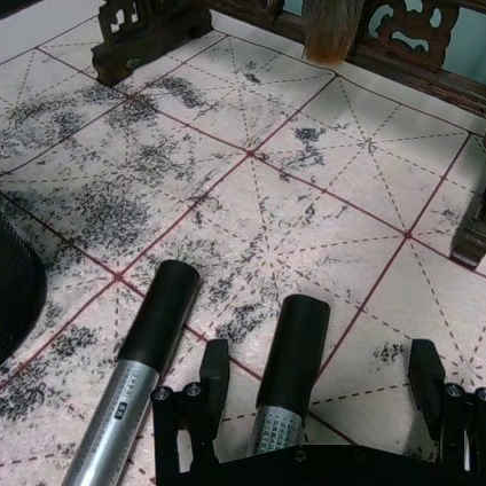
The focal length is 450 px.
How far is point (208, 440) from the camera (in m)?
0.127
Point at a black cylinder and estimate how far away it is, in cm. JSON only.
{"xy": [297, 347], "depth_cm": 16.9}
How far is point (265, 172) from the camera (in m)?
0.252
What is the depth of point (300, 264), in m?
0.214
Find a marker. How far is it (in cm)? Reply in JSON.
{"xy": [147, 351], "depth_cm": 16.7}
